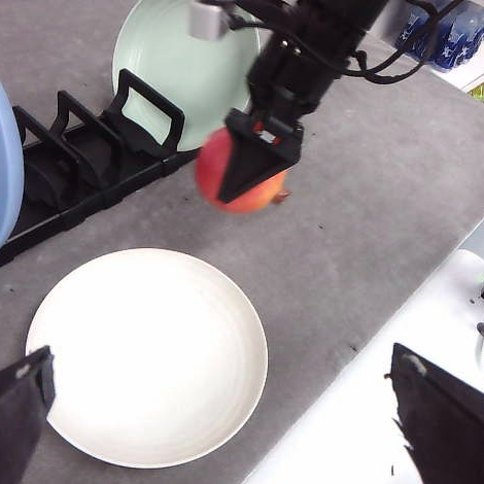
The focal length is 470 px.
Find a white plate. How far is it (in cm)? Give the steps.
Pixel: (153, 337)
Edges: (117, 253), (183, 462)
Apparent size = √((183 − 117)² + (462 − 253)²) = 219 px
True size ≈ 19.9 cm
Distance = focal length × true size ÷ apparent size = 470 × 19.9 ÷ 219 = 42.7 cm
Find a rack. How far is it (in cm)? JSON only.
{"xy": [94, 157], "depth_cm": 54.7}
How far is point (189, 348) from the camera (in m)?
0.430
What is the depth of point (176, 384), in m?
0.407
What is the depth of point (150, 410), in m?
0.389
